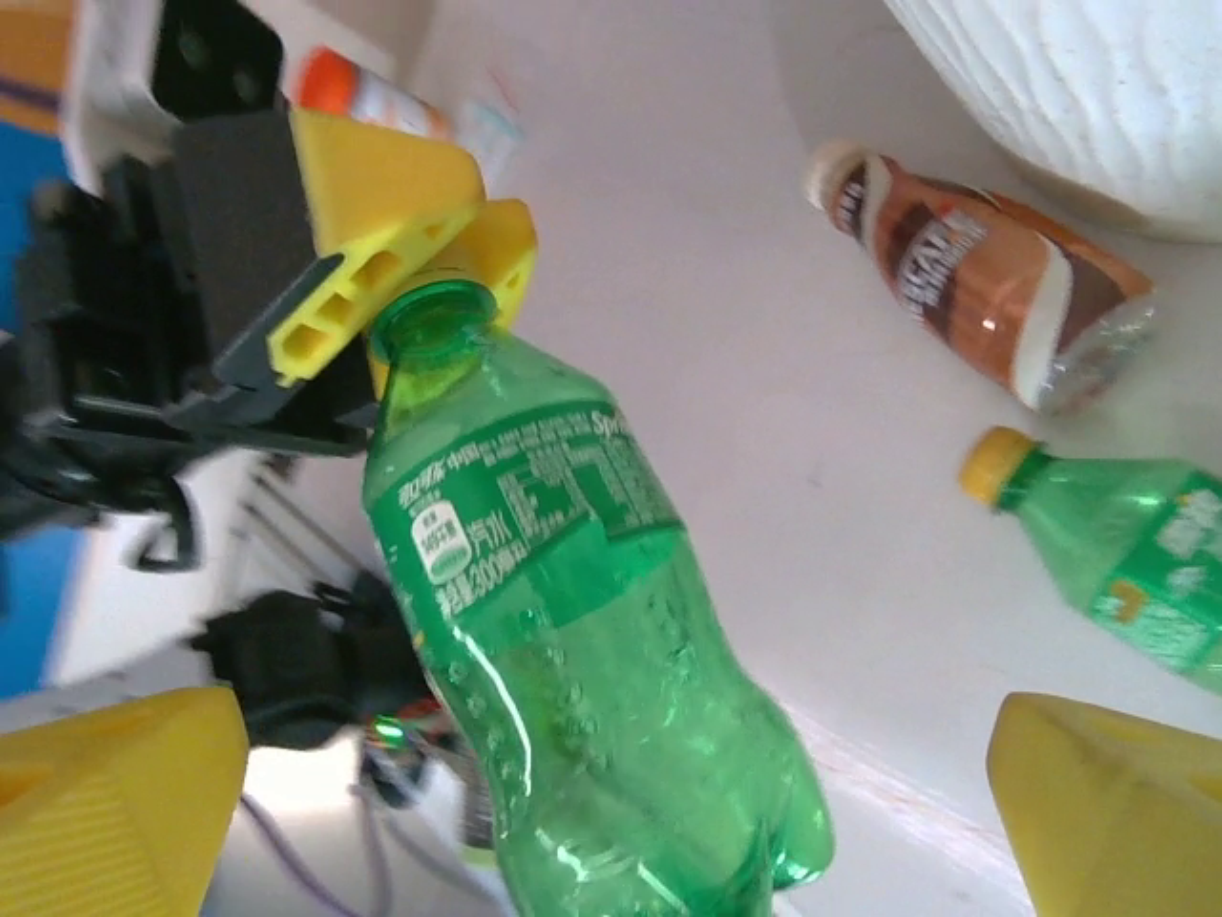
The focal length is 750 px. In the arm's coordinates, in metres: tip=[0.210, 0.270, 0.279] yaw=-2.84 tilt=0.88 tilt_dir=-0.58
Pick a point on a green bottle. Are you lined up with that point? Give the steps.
Green bottle: pixel (575, 633)
Where the gripper would land if lowered vertically: (1019, 633)
Gap right in the image ≈ -0.026 m
Gap up in the image ≈ 0.009 m
Image right, in the arm's axes = (cos(yaw), sin(yaw)) = (cos(-2.84), sin(-2.84)) = (-0.955, -0.297)
Image up, in the arm's axes = (-sin(yaw), cos(yaw)) = (0.297, -0.955)
Move = gap right × image right + gap up × image up = -0.026 × (-0.955, -0.297) + 0.009 × (0.297, -0.955) = (0.028, -0.001) m
Goal = tip + move = (0.210, 0.270) + (0.028, -0.001) = (0.238, 0.269) m
Distance to move = √(0.028² + (-0.001)²) = 0.028 m
Lined up (within 0.02 m)? 0.028 ≥ 0.02, so no
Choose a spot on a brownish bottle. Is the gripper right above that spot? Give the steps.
Brownish bottle: pixel (984, 287)
Where the gripper would land if lowered vertically: (1019, 633)
Gap right in the image ≈ 0.009 m (measured parallel to the ground, though from here the point appears left of the landing spot)
Gap up in the image ≈ 0.125 m
Image right, in the arm's axes = (cos(yaw), sin(yaw)) = (cos(-2.84), sin(-2.84)) = (-0.955, -0.297)
Image up, in the arm's axes = (-sin(yaw), cos(yaw)) = (0.297, -0.955)
Move = gap right × image right + gap up × image up = 0.009 × (-0.955, -0.297) + 0.125 × (0.297, -0.955) = (0.029, -0.122) m
Goal = tip + move = (0.210, 0.270) + (0.029, -0.122) = (0.239, 0.148) m
Distance to move = √(0.029² + (-0.122)²) = 0.125 m
Lined up (within 0.02 m)? 0.125 ≥ 0.02, so no
